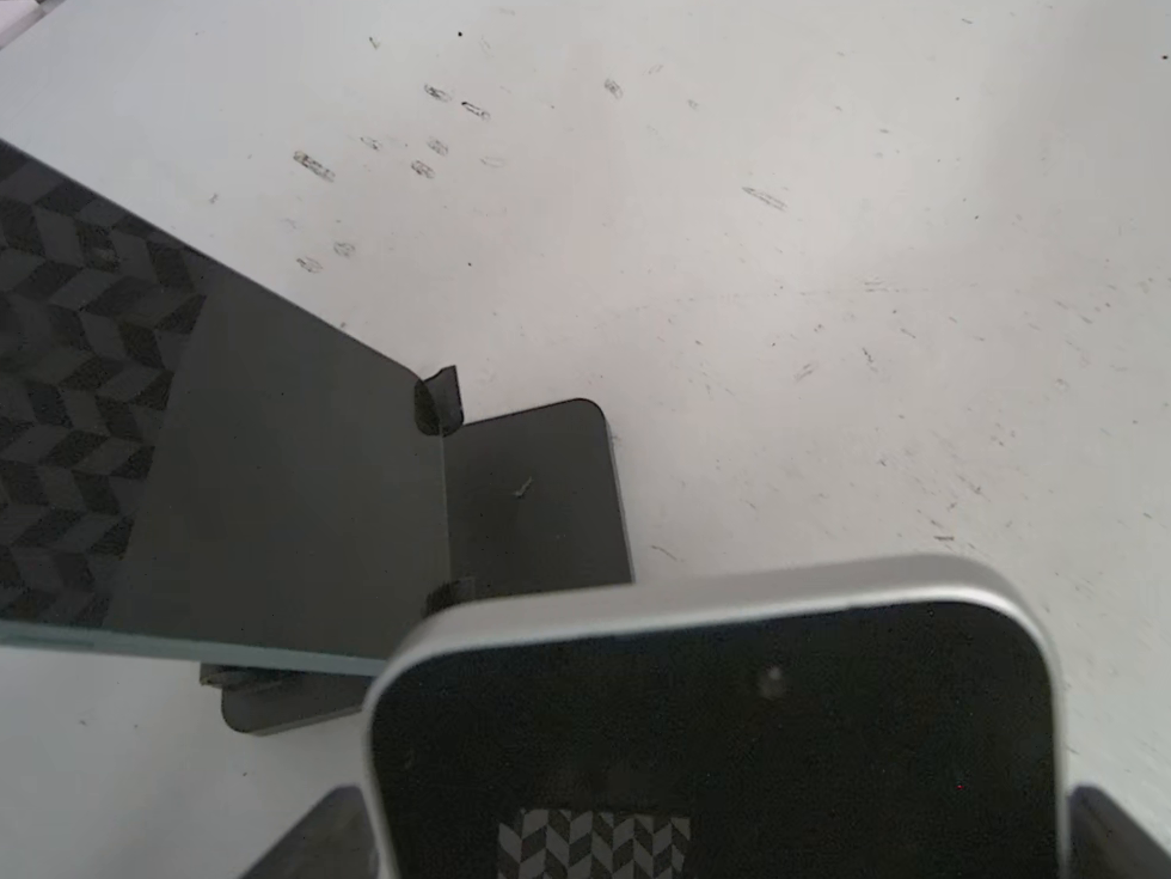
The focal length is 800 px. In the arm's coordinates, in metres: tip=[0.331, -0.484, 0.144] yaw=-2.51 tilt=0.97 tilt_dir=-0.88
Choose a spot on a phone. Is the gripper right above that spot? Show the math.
Phone: pixel (654, 878)
Spot straight below the gripper: (691, 831)
Gap right in the image ≈ -0.004 m
Gap up in the image ≈ -0.003 m
Image right, in the arm's axes = (cos(yaw), sin(yaw)) = (cos(-2.51), sin(-2.51)) = (-0.807, -0.590)
Image up, in the arm's axes = (-sin(yaw), cos(yaw)) = (0.590, -0.807)
Move = gap right · image right + gap up · image up = -0.004 · (-0.807, -0.590) + (-0.003) · (0.590, -0.807) = (0.001, 0.005) m
Target = tip + move = (0.331, -0.484) + (0.001, 0.005) = (0.332, -0.479) m
Length of the move = √(0.001² + 0.005²) = 0.005 m
Lined up (within 0.02 m)? 0.005 < 0.02, so yes
